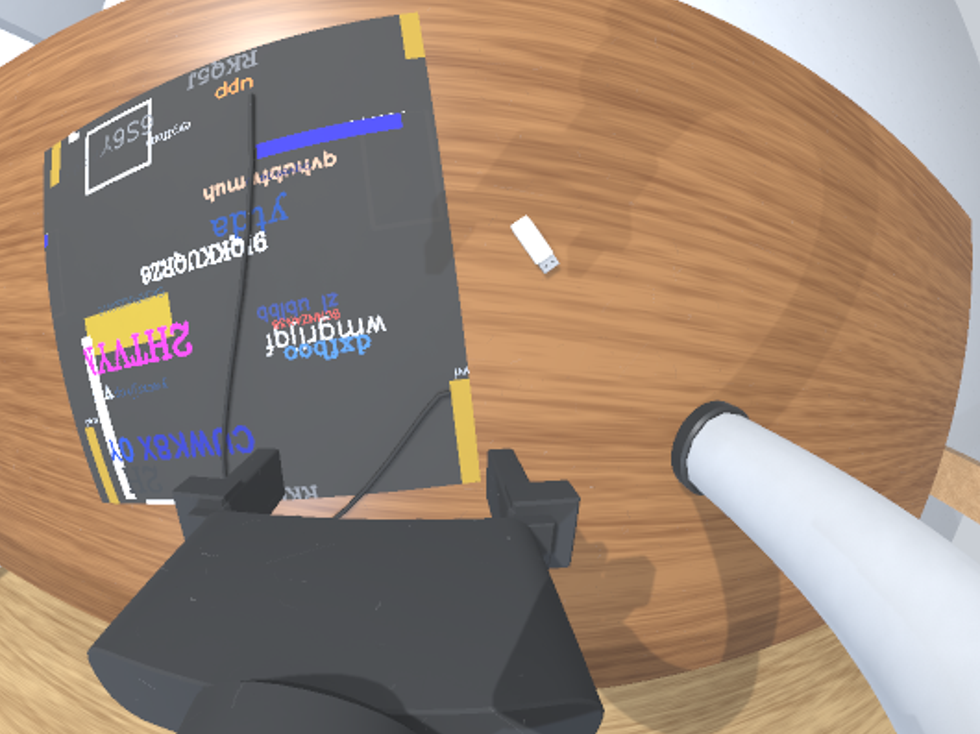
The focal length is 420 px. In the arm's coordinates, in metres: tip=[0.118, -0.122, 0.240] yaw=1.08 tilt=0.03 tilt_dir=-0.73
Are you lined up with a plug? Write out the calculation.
Plug: at (535, 244)
Going straight down, the gripper lands at: (406, 383)
Offset right in the image ≈ 0.097 m
Offset up in the image ≈ 0.105 m
Image right, in the arm's axes = (cos(yaw), sin(yaw)) = (cos(1.08), sin(1.08)) = (0.471, 0.882)
Image up, in the arm's axes = (-sin(yaw), cos(yaw)) = (-0.882, 0.471)
Move = offset right × image right + offset up × image up = 0.097 × (0.471, 0.882) + 0.105 × (-0.882, 0.471) = (-0.047, 0.135) m
Goal = tip + move = (0.118, -0.122) + (-0.047, 0.135) = (0.071, 0.013) m
Distance to move = √((-0.047)² + 0.135²) = 0.143 m
Lined up (within 0.02 m)? 0.143 ≥ 0.02, so no
